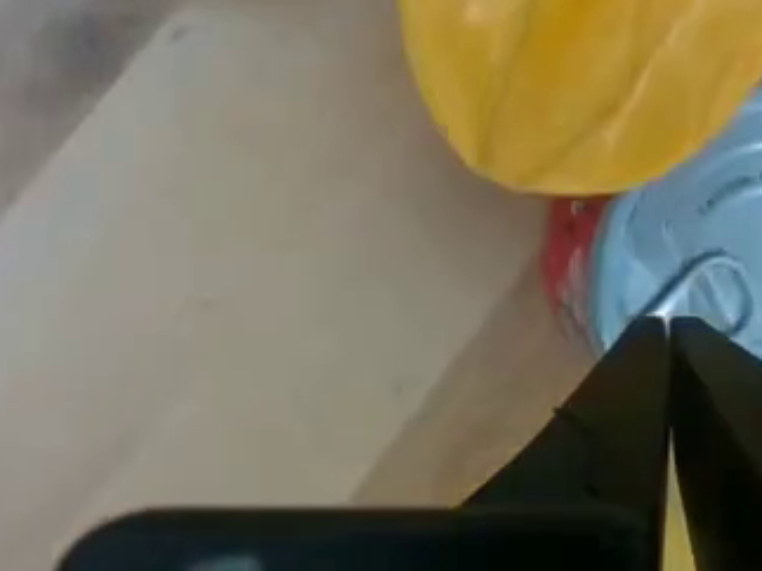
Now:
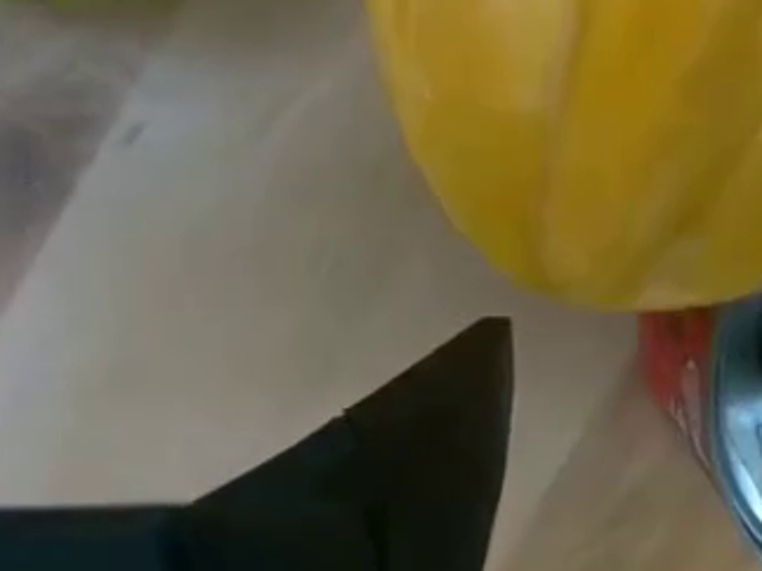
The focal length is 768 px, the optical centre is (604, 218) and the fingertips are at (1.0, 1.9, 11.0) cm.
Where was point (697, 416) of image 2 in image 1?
[579, 286]
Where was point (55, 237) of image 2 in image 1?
[104, 102]
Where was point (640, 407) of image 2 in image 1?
[535, 296]
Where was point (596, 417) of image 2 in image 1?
[502, 302]
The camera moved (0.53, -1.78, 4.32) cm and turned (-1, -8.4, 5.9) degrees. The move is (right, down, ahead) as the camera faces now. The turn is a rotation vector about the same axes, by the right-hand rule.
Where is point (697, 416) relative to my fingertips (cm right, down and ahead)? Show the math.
Same point in image 1: (579, 286)
Lens distortion: small
With the camera's turn undone = (579, 286) rotated by (1, 8.4, -5.9) degrees = (698, 269)
Disparity in y = 269 − 416 = -147 px
Pixels from centre = 269 − 218 = 51 px
Depth = (focal length × move down − pixels from centre × move ahead) ÷ disparity = (768 × (-1.78) − 51 × 4.32) ÷ (-147) = (-1367.04 − 220.32) ÷ (-147) = -1587.36 ÷ (-147) = 10.8 cm
Right of the camera = (x − centre x) × depth ÷ focal length = (697 − 604) × 10.8 ÷ 768 = 1.3 cm
Down from the camera = (y − centre y) × depth ÷ focal length = (416 − 218) × 10.8 ÷ 768 = 2.8 cm
Offset = (right, down, depth) − fingertips = (1.3, 2.8, 10.8) − (1.0, 1.9, 11.0) = (0.3, 0.9, -0.2) cm
Is that point where the fingertips would close? yes
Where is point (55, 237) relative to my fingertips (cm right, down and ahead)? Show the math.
Same point in image 1: (104, 102)
Lens distortion: small
With the camera's turn undone = (104, 102) rotated by (1, 8.4, -5.9) degrees = (241, 141)
Disparity in x = 241 − 55 = 186 px
Pixels from centre = 241 − 604 = -363 px
Depth = (focal length × move right − pixels from centre × move ahead) ÷ disparity = (768 × 0.53 − (-363) × 4.32) ÷ 186 = (407.04 − (-1568.16)) ÷ 186 = 1975.2 ÷ 186 = 10.6 cm
Right of the camera = (x − centre x) × depth ÷ focal length = (55 − 604) × 10.6 ÷ 768 = -7.6 cm
Down from the camera = (y − centre y) × depth ÷ focal length = (237 − 218) × 10.6 ÷ 768 = 0.3 cm
Offset = (right, down, depth) − fingertips = (-7.6, 0.3, 10.6) − (1.0, 1.9, 11.0) = (-8.6, -1.6, -0.4) cm
Is that point where the fingertips would close? no
